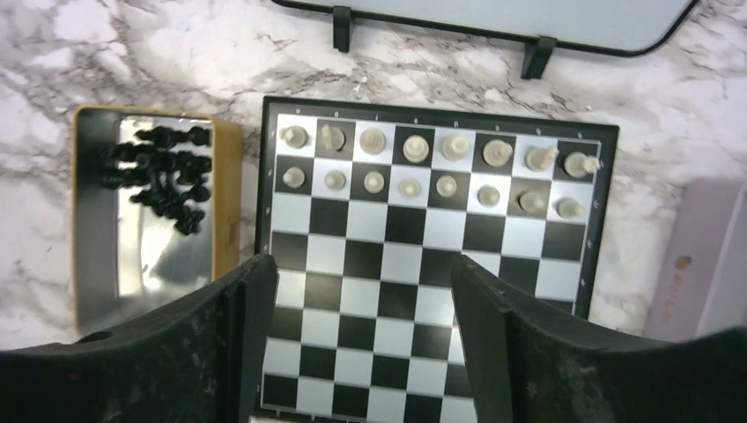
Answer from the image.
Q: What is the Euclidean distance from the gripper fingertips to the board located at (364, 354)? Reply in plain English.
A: Close to 20.5 cm.
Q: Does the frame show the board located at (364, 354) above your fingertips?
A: No.
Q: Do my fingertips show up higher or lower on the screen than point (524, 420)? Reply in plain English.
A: The fingertips are higher in the image.
